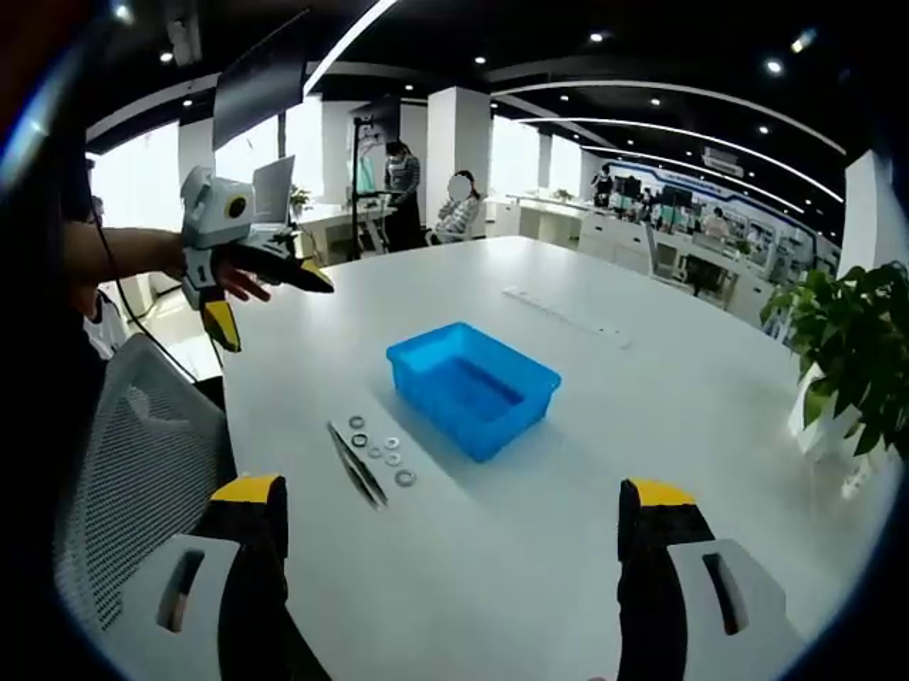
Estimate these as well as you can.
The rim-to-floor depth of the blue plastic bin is 53mm.
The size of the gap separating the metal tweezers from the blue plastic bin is 80mm.
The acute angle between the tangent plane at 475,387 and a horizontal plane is 2°.
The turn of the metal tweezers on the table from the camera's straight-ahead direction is 39°.
